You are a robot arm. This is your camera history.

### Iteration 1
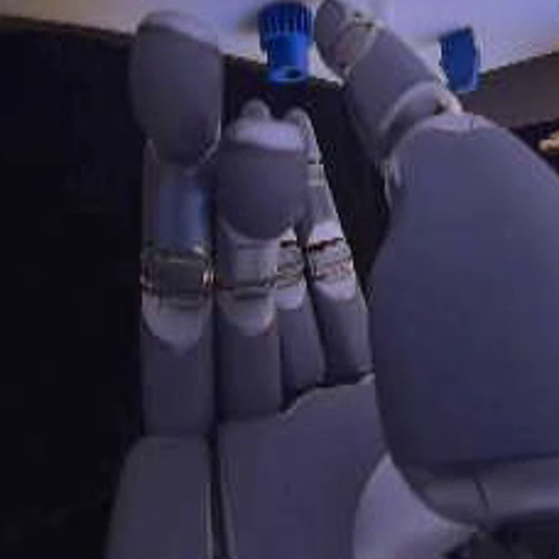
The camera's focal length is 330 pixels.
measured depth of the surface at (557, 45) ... 12.6 cm
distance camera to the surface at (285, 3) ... 10.1 cm

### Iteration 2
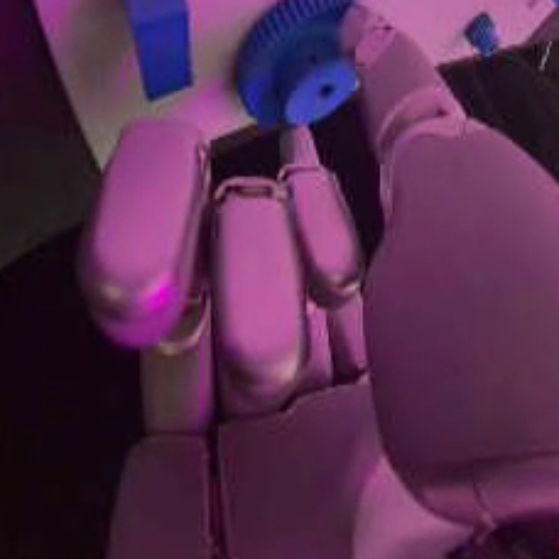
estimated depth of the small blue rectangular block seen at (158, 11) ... 5.7 cm
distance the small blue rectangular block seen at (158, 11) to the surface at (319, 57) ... 6.4 cm
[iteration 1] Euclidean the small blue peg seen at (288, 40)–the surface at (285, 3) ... 1.1 cm
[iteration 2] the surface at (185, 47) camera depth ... 6.6 cm
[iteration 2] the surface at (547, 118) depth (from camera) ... 71.7 cm
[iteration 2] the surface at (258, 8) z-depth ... 9.6 cm
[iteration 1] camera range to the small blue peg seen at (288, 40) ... 10.4 cm
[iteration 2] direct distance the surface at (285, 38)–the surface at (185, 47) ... 4.8 cm
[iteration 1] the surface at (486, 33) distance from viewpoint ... 12.1 cm
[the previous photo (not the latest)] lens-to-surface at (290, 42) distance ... 10.5 cm
